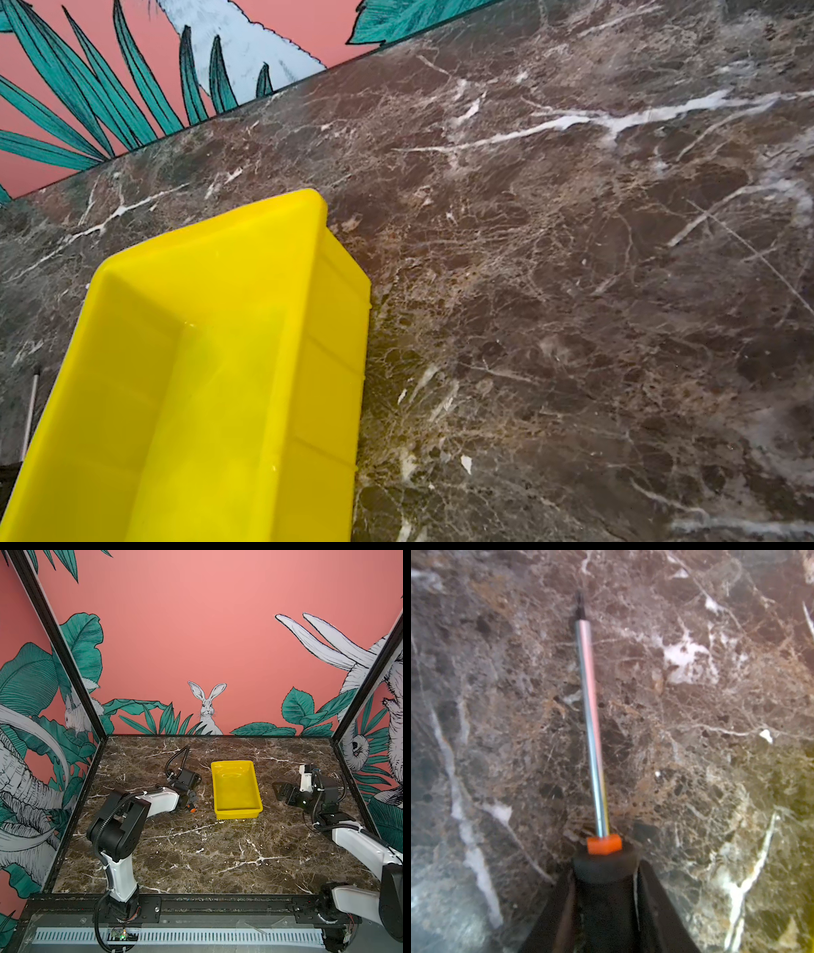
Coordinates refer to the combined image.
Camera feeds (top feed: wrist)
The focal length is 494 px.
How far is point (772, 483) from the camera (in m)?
0.18
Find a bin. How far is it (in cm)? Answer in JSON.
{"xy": [212, 389], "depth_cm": 32.3}
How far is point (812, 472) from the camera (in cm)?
17.3
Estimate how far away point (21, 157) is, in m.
0.65
